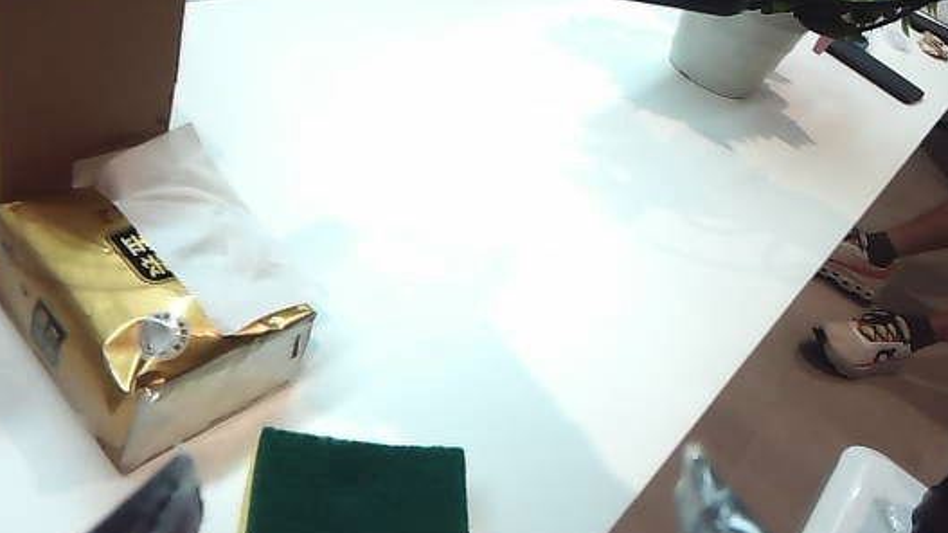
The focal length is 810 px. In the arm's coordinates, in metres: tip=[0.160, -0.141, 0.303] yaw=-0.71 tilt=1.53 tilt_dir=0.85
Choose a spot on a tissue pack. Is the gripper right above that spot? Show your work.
Tissue pack: pixel (128, 344)
Spot straight below the gripper: below the image
Offset right in the image ≈ -0.106 m
Offset up in the image ≈ 0.207 m
Image right, in the arm's axes = (cos(yaw), sin(yaw)) = (cos(-0.71), sin(-0.71)) = (0.758, -0.652)
Image up, in the arm's axes = (-sin(yaw), cos(yaw)) = (0.652, 0.758)
Move = offset right · image right + offset up · image up = -0.106 · (0.758, -0.652) + 0.207 · (0.652, 0.758) = (0.055, 0.226) m
Goal = tip + move = (0.160, -0.141) + (0.055, 0.226) = (0.215, 0.085) m
Distance to move = √(0.055² + 0.226²) = 0.233 m
Lined up (within 0.02 m)? 0.233 ≥ 0.02, so no
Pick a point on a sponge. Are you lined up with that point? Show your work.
Sponge: pixel (340, 515)
Spot straight below the gripper: below the image
Offset right in the image ≈ 0.004 m
Offset up in the image ≈ 0.169 m
Image right, in the arm's axes = (cos(yaw), sin(yaw)) = (cos(-0.71), sin(-0.71)) = (0.758, -0.652)
Image up, in the arm's axes = (-sin(yaw), cos(yaw)) = (0.652, 0.758)
Move = offset right · image right + offset up · image up = 0.004 · (0.758, -0.652) + 0.169 · (0.652, 0.758) = (0.113, 0.125) m
Goal = tip + move = (0.160, -0.141) + (0.113, 0.125) = (0.273, -0.016) m
Distance to move = √(0.113² + 0.125²) = 0.169 m
Lined up (within 0.02 m)? 0.169 ≥ 0.02, so no
